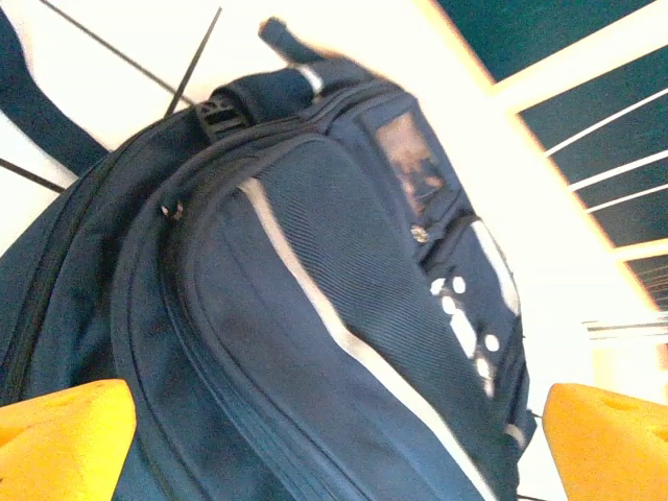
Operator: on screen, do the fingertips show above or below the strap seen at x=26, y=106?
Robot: Below
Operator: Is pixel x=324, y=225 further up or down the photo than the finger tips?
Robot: Up
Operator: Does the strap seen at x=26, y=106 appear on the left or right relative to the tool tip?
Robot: Left
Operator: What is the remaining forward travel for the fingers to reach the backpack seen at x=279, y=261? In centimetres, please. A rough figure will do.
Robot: 10 cm
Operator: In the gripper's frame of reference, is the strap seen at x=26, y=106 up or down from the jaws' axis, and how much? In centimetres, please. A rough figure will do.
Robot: Up by 5 cm
